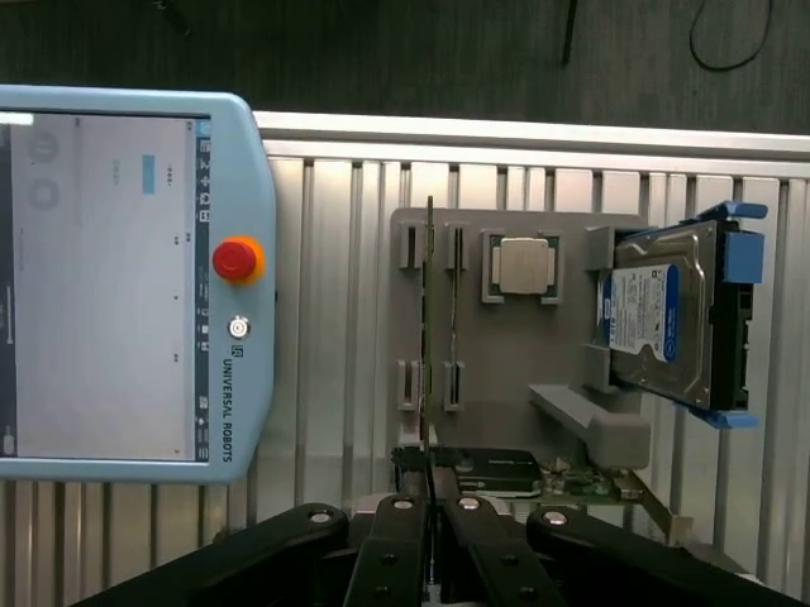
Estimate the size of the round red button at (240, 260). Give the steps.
True span ≈ 3.0 cm
Edge pixels: (213, 260), (257, 260)
Span in the image = 257 - 213 = 44 px
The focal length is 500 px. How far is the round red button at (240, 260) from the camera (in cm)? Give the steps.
Depth = focal length * true span / span in the image = 500 * 3.0 / 44 = 34.1 cm
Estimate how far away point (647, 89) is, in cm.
127.4
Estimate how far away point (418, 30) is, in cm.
125.0
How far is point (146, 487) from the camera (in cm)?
41.4
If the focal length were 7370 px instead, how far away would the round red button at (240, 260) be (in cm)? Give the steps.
Depth = focal length * true span / span in the image = 7370 * 3.0 / 44 = 502.5 cm
